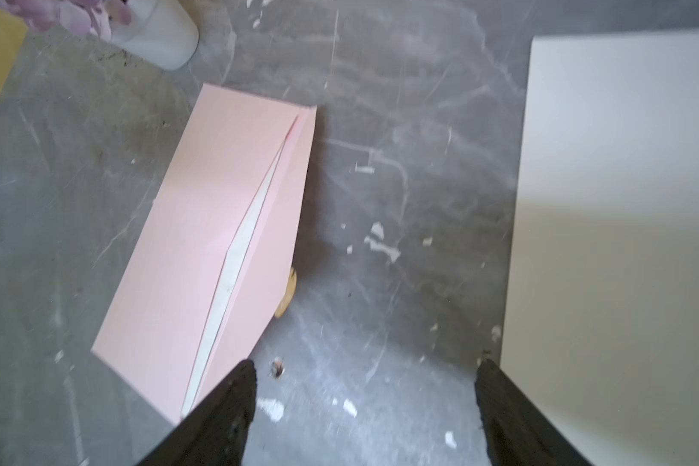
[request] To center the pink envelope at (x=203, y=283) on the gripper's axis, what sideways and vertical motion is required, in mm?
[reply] Move 115 mm left and 50 mm down.
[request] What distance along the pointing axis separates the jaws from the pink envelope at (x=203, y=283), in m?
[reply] Around 0.102 m forward.
